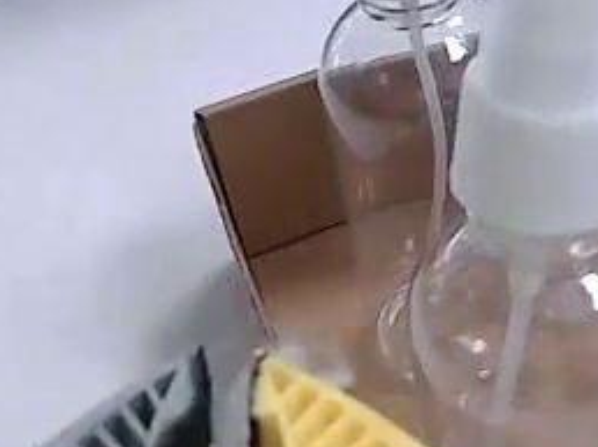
**Question:** Can you tell how far pixel (290, 66) is from the camera? Reply in plain English.
**Answer:** That's 0.326 m.

**Question:** Estimate how far from the lens pixel (304, 181) is. Reply in plain English.
**Answer:** Approximately 0.254 m.

**Question:** is pixel (68, 49) behind pixel (302, 200) depth-wise
**Answer:** Yes.

**Question:** How much distance separates the camera from pixel (142, 309)? Reply in plain English.
**Answer:** About 0.269 m from the camera.

**Question:** How far into the scene is pixel (42, 133), counting from the camera? Reply in plain English.
**Answer:** Around 0.319 m.

